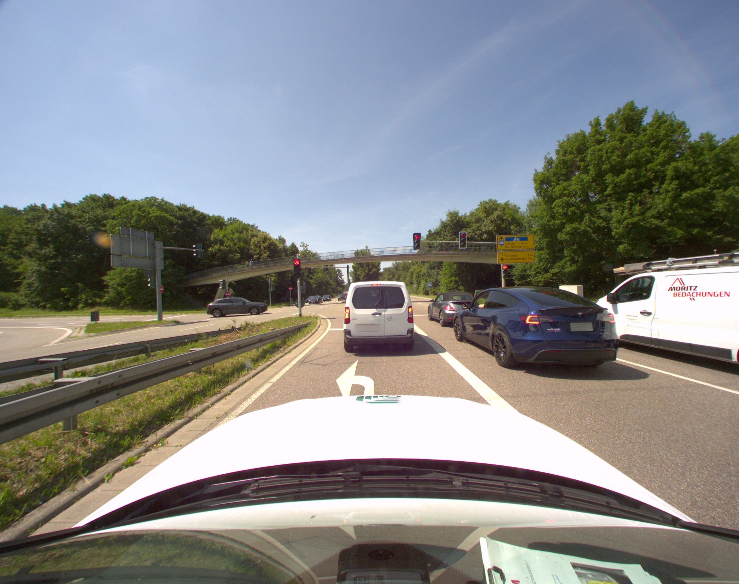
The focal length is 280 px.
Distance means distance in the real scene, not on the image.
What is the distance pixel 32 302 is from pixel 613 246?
81744 millimetres

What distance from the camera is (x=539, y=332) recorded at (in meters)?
4.80

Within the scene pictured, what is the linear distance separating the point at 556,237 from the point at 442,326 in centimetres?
1915

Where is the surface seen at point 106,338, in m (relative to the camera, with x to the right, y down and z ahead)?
(-12.37, 2.20, 12.76)

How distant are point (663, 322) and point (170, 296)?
185ft

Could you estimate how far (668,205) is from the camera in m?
15.9

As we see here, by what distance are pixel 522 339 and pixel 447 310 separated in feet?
21.5

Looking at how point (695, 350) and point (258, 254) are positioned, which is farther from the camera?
point (258, 254)

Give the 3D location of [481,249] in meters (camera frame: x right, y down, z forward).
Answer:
(14.55, -5.52, 37.64)

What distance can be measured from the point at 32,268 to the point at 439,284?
68.6 m

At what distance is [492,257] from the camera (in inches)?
1330

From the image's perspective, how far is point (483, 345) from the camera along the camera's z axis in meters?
6.53

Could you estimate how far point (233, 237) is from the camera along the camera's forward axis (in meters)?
58.1

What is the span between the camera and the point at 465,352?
22.3 feet

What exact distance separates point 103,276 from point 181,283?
1422 cm

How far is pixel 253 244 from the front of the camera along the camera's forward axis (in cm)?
5822

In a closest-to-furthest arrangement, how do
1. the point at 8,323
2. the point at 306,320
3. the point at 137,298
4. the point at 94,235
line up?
the point at 306,320, the point at 8,323, the point at 137,298, the point at 94,235

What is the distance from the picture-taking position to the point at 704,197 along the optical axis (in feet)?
55.9

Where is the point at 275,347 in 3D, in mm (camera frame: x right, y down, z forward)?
(-2628, 1495, 7318)

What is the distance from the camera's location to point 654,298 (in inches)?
239

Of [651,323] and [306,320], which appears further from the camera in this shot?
[306,320]

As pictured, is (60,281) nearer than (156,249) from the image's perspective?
No

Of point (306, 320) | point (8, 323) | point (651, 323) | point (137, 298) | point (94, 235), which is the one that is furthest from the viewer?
point (94, 235)
